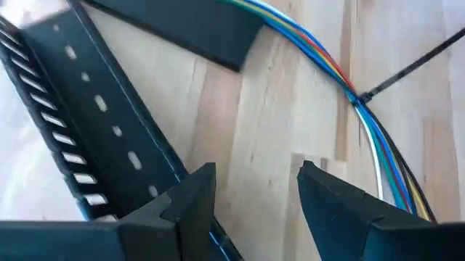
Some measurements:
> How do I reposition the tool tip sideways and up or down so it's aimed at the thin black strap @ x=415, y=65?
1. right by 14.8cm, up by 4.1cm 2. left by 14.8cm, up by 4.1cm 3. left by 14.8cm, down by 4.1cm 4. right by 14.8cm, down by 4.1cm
1.
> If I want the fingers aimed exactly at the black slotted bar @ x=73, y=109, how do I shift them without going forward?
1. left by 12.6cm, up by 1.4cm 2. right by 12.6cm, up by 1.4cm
1.
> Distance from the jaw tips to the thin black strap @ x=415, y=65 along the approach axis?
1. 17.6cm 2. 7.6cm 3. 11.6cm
3.
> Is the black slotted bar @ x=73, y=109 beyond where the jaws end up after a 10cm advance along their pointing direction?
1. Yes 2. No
2.
